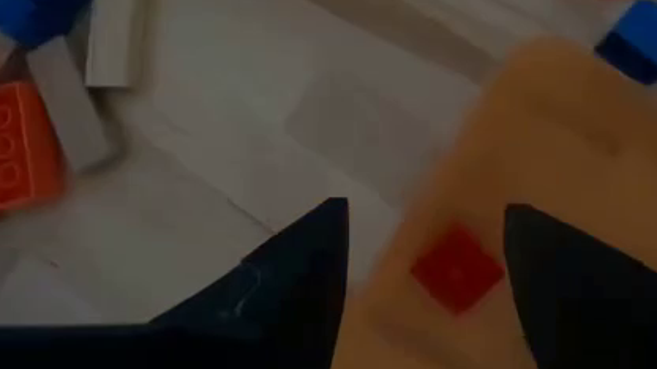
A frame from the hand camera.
### For the small blue block at (648, 38), the stationary target, which direction must the small red brick at (458, 272) be moved horizontally in the image?
(A) right (B) left
A

### Can you confirm whether the small red brick at (458, 272) is wider than 0.7 inches?
(A) No (B) Yes
B

### To land on the small blue block at (648, 38), should the small red brick at (458, 272) move up or down on screen?
(A) down (B) up
B

